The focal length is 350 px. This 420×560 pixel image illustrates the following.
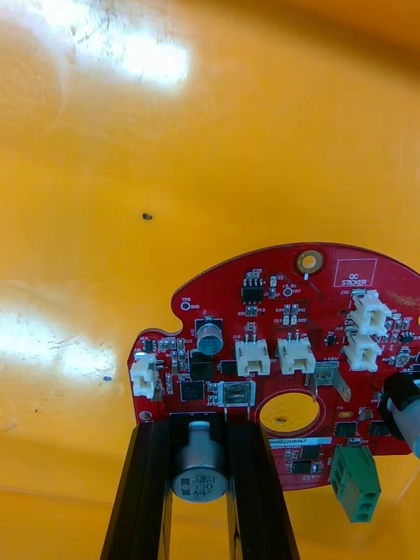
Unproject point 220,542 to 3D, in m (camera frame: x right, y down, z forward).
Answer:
(0.012, 0.166, 0.208)

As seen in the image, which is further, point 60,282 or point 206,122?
point 60,282

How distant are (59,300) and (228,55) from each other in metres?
0.122

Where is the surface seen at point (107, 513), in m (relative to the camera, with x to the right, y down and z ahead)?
(-0.056, 0.143, 0.202)

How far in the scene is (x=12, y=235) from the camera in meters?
0.143

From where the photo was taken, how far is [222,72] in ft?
0.411

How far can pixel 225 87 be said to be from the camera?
127 mm

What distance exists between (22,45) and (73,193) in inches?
2.09

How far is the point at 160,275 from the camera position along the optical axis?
0.153 m

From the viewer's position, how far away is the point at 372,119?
0.133 m

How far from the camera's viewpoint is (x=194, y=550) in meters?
0.200

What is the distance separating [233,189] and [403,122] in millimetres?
72

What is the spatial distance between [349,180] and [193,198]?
6.5 cm

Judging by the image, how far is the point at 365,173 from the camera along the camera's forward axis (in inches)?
5.54

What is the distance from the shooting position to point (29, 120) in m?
0.128

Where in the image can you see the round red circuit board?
[278, 368]

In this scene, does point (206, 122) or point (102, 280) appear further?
point (102, 280)
